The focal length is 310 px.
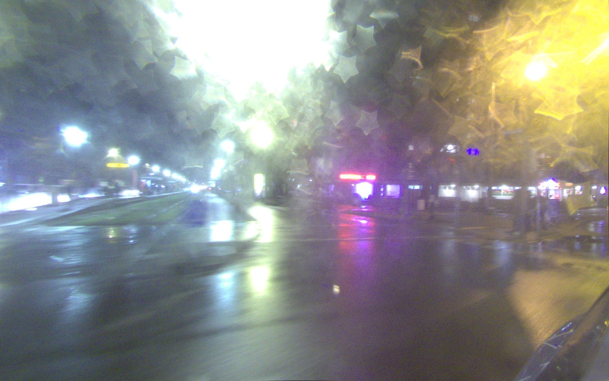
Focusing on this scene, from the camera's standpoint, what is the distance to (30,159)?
43.9 meters

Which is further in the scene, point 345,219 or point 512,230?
point 345,219

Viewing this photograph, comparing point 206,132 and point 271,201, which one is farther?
point 206,132

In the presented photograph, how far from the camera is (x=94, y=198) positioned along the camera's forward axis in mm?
23578

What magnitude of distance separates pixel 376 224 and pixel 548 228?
7426mm

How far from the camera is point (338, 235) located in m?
10.8

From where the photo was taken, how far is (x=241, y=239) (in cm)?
915

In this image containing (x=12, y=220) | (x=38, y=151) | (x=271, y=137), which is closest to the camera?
(x=12, y=220)

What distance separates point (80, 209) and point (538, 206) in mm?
22967

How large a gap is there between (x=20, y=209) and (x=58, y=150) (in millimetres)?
26866

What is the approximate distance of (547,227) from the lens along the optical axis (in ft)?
46.6

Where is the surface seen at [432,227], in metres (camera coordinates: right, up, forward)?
(5.79, -1.70, 13.77)

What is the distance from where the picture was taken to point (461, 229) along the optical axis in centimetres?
1373

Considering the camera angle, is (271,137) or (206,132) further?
(206,132)

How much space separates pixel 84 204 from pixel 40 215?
16.7 feet

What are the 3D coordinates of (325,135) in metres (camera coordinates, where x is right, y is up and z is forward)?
(4.56, 8.96, 56.59)

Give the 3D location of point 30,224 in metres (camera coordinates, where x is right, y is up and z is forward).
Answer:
(-10.43, -1.40, 12.15)

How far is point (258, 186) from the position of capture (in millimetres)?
47278

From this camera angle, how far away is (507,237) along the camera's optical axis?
11.2 meters

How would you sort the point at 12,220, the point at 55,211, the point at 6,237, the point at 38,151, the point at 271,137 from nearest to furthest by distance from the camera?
the point at 6,237
the point at 12,220
the point at 55,211
the point at 38,151
the point at 271,137

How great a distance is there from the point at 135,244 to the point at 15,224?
25.9 feet

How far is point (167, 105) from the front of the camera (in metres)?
6.08

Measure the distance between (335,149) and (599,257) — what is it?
44034 mm
